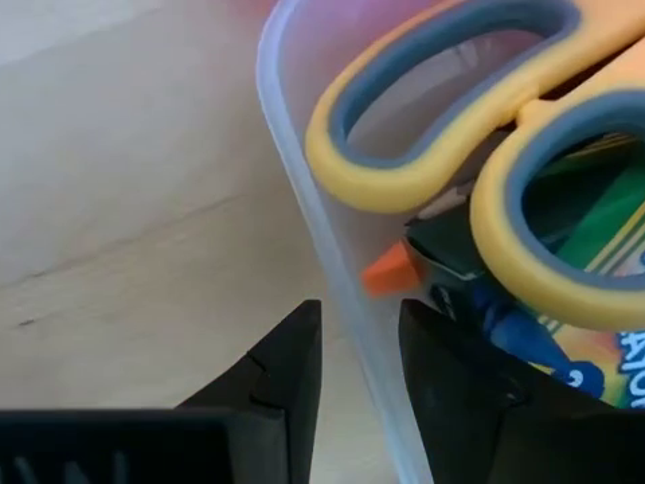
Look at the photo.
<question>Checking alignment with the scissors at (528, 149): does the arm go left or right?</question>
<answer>right</answer>
